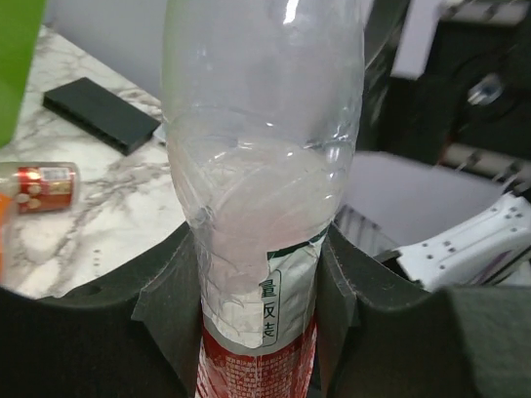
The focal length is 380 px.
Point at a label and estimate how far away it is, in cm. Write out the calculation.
Location: (46, 186)
Opposite edges: (45, 167), (45, 211)
Size in pixels = 211 - 167 = 44 px
True size: about 5.3 cm
Depth = focal length * true size / size in pixels = 380 * 5.3 / 44 = 45.8 cm
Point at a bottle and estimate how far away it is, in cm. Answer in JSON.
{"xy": [263, 59], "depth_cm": 8.0}
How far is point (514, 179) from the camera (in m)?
0.200
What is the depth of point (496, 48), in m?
0.210
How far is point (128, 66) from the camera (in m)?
0.814
